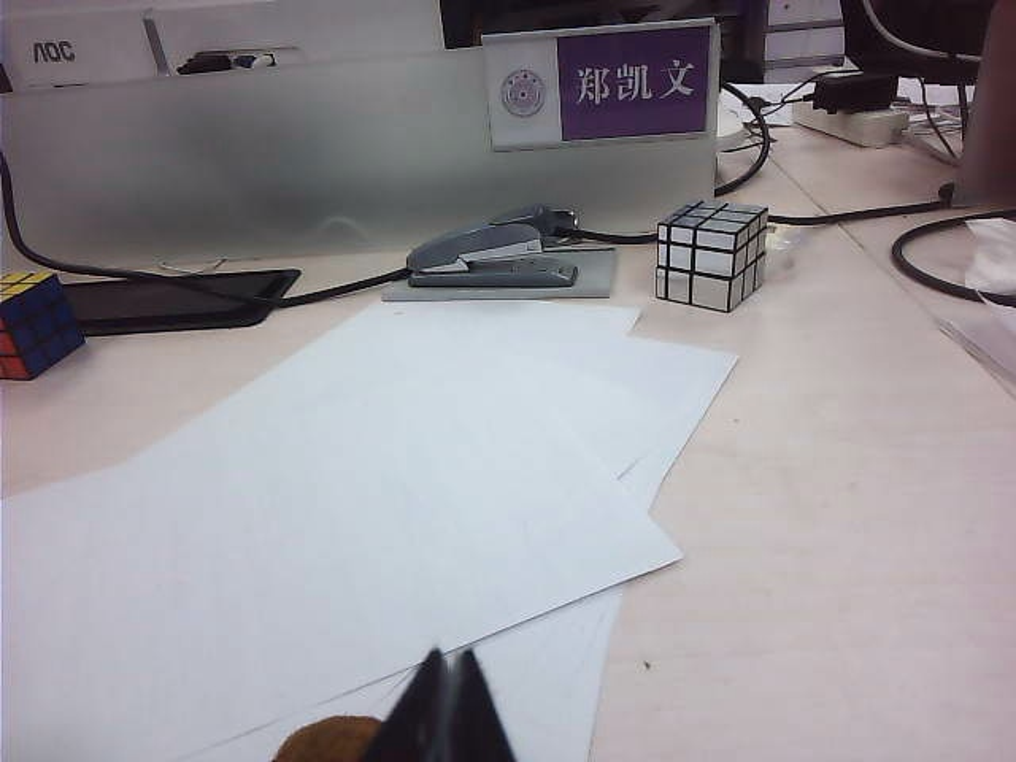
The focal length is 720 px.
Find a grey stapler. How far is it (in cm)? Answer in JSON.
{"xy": [502, 254], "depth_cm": 56.2}
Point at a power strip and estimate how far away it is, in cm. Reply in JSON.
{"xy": [865, 127], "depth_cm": 81.6}
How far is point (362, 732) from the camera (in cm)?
19.8
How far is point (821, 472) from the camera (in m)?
0.35
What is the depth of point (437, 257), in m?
0.57
